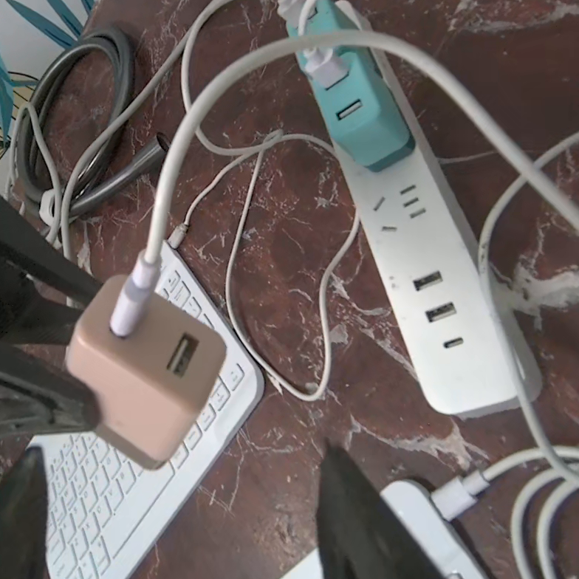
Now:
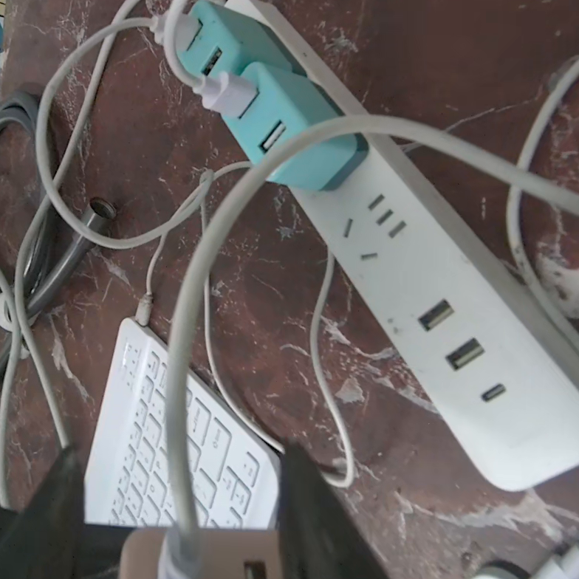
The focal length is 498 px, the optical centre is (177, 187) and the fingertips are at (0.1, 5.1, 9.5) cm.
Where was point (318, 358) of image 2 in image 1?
[322, 303]
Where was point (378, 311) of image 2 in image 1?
[384, 270]
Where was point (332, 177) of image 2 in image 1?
[380, 159]
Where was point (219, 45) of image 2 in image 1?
[329, 30]
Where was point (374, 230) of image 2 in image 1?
[400, 210]
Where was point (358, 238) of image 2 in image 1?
[384, 214]
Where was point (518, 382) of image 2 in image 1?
[473, 339]
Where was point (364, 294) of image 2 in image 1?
[376, 256]
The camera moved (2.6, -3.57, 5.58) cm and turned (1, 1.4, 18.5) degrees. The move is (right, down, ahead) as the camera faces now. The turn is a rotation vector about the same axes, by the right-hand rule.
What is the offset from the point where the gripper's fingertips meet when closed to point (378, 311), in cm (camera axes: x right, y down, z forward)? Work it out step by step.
Same point in image 1: (384, 270)
Lens distortion: small
With the camera's turn undone = (384, 270) rotated by (-1, -1.4, -18.5) degrees = (387, 210)
Shift in y = 210 - 311 = -101 px
Pixels from centre = 210 - 187 = 23 px
Depth = (focal length * move down - pixels from centre * move ahead) / shift = (498 * (-3.57) - 23 * 5.58) / (-101) = (-1777.86 - 128.34) / (-101) = -1906.2 / (-101) = 18.9 cm
Right of the camera ≈ 7.6 cm
Down from the camera ≈ 4.4 cm
Offset = (right, down, depth) - fingertips = (7.6, 4.4, 18.9) - (0.1, 5.1, 9.5) = (7.5, -0.7, 9.4) cm
Between the fingers? no
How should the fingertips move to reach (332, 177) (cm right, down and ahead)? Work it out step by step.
Same point in image 1: (380, 159)
Lens distortion: small
With the camera's turn undone = (380, 159) rotated by (-1, -1.4, -18.5) degrees = (348, 107)
Shift in y = 107 - 177 = -70 px
Pixels from centre = 107 - 187 = -80 px
Depth = (focal length * move down - pixels from centre * move ahead) / shift = (498 * (-3.57) - (-80) * 5.58) / (-70) = (-1777.86 - (-446.4)) / (-70) = -1331.46 / (-70) = 19.0 cm
Right of the camera = (x - centre x) * depth / focal length = (332 - 177) * 19.0 / 498 = 5.9 cm
Down from the camera = (y - centre y) * depth / focal length = (177 - 187) * 19.0 / 498 = -0.4 cm
Offset = (right, down, depth) - fingertips = (5.9, -0.4, 19.0) - (0.1, 5.1, 9.5) = (5.8, -5.5, 9.5) cm
Between the fingers? no
